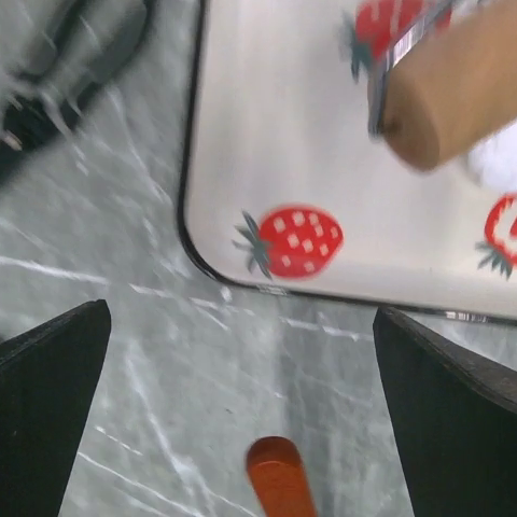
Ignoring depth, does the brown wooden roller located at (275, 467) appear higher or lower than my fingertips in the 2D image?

lower

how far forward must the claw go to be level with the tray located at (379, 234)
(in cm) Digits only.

10.9

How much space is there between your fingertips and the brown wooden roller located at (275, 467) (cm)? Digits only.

8.9

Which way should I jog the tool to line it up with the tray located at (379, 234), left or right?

right

